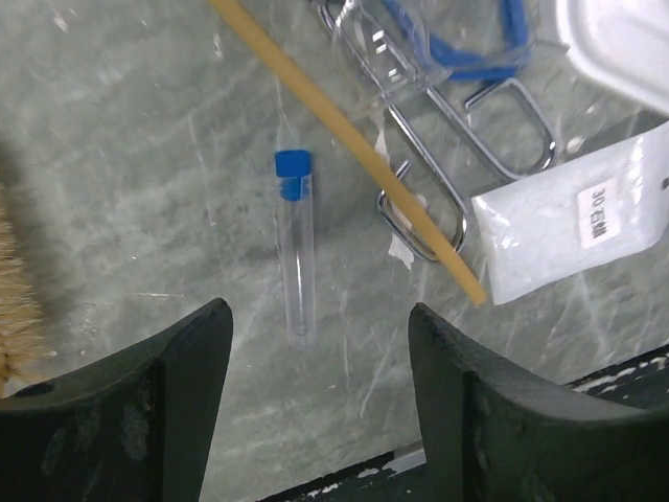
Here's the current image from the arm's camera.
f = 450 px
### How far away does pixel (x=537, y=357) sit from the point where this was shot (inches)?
Approximately 9.3 inches

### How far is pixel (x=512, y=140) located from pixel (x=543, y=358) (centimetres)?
Approximately 12.0 centimetres

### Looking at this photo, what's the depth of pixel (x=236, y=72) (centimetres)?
Approximately 15.5 centimetres

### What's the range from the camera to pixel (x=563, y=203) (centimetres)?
Approximately 19.7 centimetres

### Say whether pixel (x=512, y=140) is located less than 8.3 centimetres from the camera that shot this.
No

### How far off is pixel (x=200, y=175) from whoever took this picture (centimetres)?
Approximately 16.5 centimetres

